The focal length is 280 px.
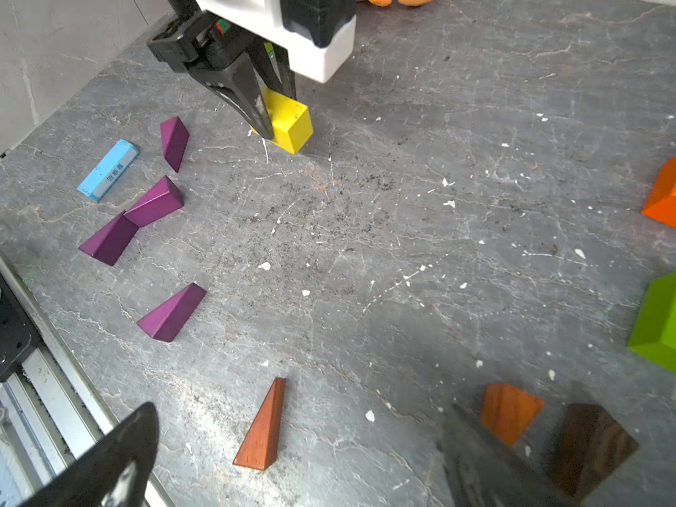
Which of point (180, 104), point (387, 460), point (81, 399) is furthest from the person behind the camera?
point (180, 104)

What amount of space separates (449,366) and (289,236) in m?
0.186

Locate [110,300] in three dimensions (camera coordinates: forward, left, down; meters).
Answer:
(0.285, 0.252, 0.048)

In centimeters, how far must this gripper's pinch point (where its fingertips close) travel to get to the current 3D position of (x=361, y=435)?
16.3

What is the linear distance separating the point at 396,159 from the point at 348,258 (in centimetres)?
12.6

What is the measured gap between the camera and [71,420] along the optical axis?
0.241m

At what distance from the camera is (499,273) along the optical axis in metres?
0.276

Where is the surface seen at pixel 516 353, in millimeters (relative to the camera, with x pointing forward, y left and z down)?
(250, -143, 76)

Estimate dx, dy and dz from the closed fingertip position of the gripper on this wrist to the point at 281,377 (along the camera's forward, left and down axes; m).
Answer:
(0.155, 0.041, 0.052)

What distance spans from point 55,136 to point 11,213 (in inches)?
5.12

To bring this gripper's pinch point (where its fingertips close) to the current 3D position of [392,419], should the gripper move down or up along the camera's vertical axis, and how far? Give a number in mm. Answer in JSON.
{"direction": "down", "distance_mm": 74}

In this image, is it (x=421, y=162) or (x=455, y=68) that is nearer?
(x=421, y=162)

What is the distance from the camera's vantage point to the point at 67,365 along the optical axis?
260 millimetres

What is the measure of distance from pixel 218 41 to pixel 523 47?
15.30 inches

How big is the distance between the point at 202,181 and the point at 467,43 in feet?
1.260

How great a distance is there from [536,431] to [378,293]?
0.147 meters

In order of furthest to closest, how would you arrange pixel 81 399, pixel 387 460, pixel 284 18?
pixel 81 399
pixel 387 460
pixel 284 18

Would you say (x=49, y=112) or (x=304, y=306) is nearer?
(x=304, y=306)

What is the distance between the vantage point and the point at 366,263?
0.286 m

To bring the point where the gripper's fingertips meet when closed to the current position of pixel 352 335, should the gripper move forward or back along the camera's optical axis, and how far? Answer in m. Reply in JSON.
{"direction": "forward", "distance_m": 0.166}

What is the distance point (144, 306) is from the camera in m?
0.281

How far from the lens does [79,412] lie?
24.6 centimetres

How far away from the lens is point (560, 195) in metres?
0.303

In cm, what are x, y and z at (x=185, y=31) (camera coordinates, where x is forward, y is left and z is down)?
(16.6, 9.5, -12.9)

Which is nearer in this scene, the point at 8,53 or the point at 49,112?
the point at 8,53

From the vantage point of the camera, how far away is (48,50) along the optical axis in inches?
17.15

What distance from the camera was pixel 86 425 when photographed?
0.239 m
